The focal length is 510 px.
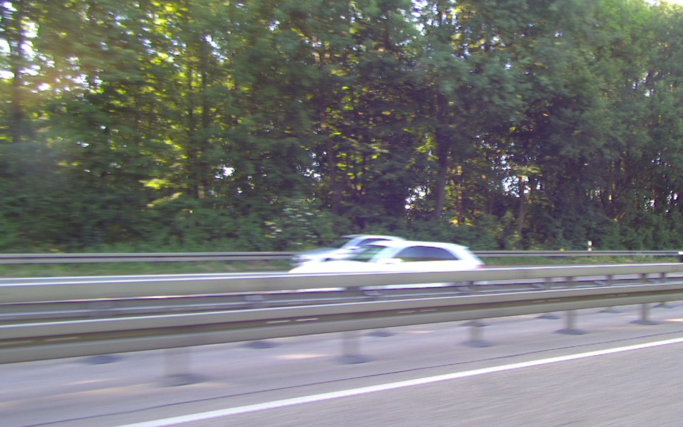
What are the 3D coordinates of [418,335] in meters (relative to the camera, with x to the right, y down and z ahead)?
(1.19, 1.80, 7.78)

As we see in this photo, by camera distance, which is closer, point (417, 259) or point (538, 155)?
point (417, 259)

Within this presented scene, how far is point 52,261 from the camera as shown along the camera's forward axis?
61.1ft

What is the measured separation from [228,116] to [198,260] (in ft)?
24.5

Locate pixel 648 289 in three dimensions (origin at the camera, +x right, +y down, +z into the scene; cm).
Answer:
(538, 128, 857)

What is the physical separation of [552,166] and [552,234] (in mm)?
13102

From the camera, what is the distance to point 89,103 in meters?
19.7

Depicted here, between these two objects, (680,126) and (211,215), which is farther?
(680,126)

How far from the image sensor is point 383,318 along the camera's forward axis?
20.1 feet

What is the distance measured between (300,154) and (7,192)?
11.5m

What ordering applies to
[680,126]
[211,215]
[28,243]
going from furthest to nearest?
1. [680,126]
2. [211,215]
3. [28,243]

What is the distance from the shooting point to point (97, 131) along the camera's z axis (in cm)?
2034

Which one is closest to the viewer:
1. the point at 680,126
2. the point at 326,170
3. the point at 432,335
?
the point at 432,335

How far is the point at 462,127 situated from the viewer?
93.3 ft

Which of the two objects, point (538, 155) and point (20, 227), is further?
point (538, 155)

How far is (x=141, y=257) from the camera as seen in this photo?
19164mm

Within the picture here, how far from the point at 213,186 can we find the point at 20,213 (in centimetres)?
773

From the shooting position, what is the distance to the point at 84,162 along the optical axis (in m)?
20.4

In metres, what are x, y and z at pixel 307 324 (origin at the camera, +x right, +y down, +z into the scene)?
(-0.36, 1.17, 5.67)

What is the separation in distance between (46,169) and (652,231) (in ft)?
131

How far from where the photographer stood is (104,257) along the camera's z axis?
18.8m

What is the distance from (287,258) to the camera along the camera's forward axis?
2118 cm

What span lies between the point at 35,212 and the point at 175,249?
16.9 feet
